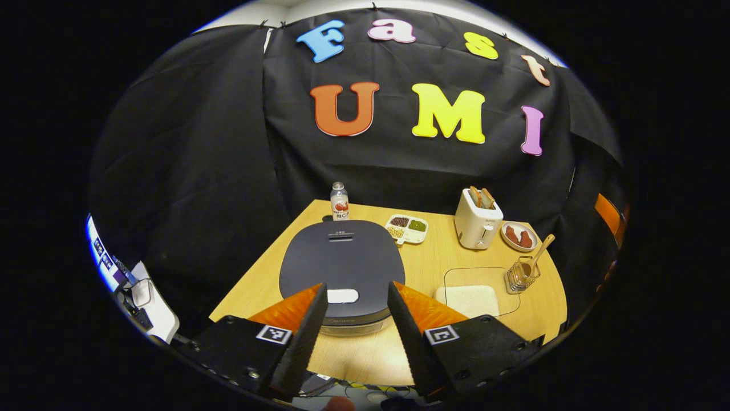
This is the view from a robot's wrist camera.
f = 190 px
(1) Please determine whether the small bottle at 339,202 is closer to the camera than the dark rice cooker at 342,260. Reply YES or NO.
Solution: NO.
(2) Estimate the distance between the camera and the divided dish at 406,227.
Solution: Around 64.4 cm.
(3) In this photo, does the wooden table at 433,260 lie less than 31 cm from the point the shot was taken from? Reply YES or NO.
Solution: NO.
(4) Guess how far point 457,131 is from the lens.
Solution: That's 65.0 cm.
(5) what's the real distance point 228,276 to the dark rice cooker at 342,260
Solution: Just about 82.0 cm.
(6) What's the camera's distance to the white toaster at 478,220?
Solution: Somewhere near 46.7 cm.
